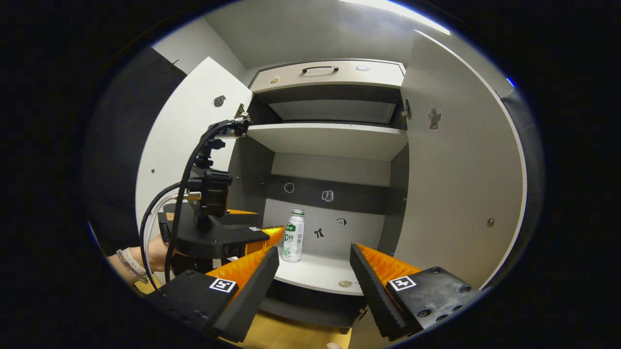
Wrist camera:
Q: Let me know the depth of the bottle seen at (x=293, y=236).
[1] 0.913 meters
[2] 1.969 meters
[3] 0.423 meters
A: 3
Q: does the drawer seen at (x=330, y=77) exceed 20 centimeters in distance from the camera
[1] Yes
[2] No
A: 1
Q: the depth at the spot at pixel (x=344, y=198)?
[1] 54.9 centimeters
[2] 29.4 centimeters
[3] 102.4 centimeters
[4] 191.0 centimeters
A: 1
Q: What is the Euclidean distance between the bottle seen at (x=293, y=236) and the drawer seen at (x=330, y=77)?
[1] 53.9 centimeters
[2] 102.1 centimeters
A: 1
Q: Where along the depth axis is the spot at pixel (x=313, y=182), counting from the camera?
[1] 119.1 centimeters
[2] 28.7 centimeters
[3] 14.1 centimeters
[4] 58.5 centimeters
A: 4
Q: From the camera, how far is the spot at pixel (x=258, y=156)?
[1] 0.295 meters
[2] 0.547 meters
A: 2
